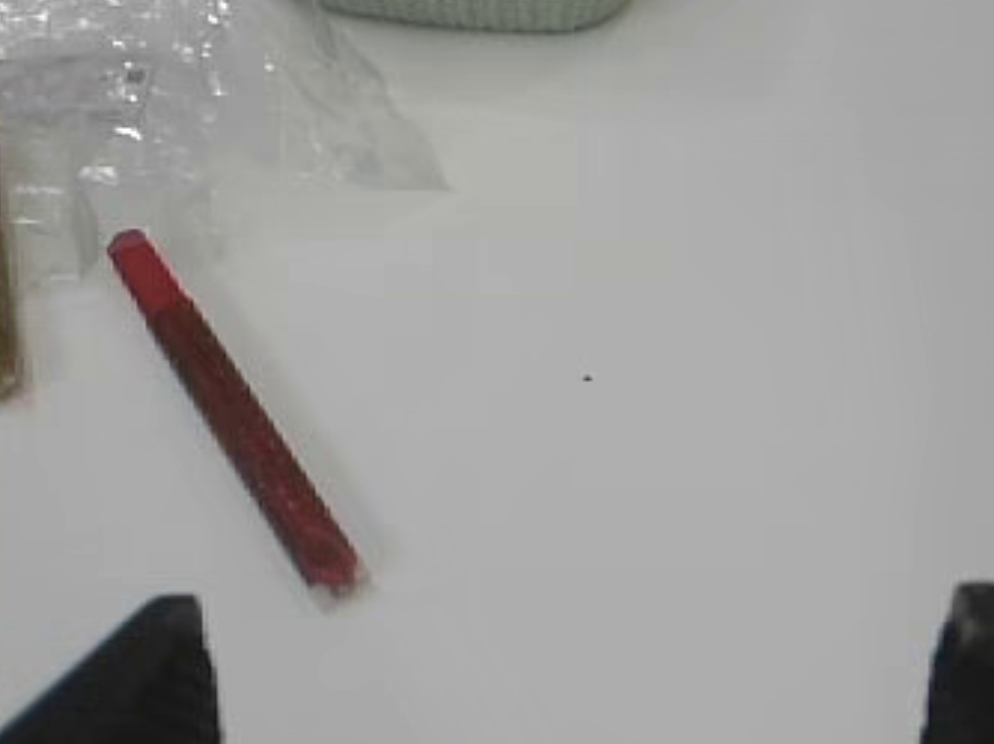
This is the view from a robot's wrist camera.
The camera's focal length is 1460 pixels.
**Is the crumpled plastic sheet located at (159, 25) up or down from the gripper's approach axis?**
Down.

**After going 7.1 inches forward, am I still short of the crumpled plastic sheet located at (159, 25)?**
Yes.

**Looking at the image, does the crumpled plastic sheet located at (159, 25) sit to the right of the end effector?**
No.

